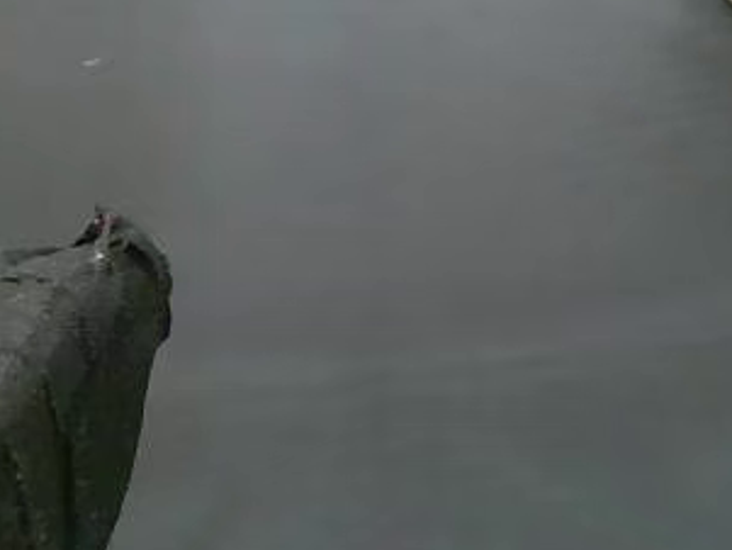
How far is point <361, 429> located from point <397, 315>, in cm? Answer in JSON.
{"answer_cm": 3.0}
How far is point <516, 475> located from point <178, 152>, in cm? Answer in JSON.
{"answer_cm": 13.4}
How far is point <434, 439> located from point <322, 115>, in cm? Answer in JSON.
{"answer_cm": 11.1}
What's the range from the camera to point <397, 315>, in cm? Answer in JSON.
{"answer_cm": 22.3}
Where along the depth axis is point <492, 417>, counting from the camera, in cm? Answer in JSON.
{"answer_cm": 20.1}
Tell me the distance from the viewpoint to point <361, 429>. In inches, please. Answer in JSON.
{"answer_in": 8.0}
